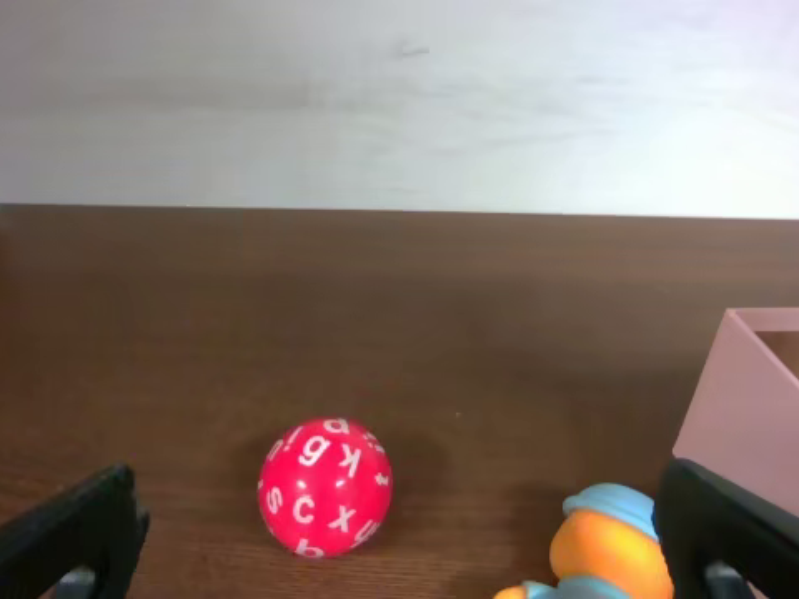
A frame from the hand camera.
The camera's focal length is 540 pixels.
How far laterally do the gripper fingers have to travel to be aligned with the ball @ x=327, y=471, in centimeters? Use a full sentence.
Taken left-right from the claw, the ball @ x=327, y=471 is located 3.4 centimeters left.
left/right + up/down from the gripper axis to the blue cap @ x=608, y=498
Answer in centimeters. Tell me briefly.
Shift 9.0 centimeters right and 11.0 centimeters down.
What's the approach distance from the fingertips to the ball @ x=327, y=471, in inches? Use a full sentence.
Looking down the gripper's axis, the fingertips are behind the ball @ x=327, y=471 by 4.4 inches.
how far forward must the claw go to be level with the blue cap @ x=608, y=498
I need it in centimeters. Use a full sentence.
Projected onto the approach axis, the distance from the fingertips to the blue cap @ x=608, y=498 comes to 10.4 centimeters.
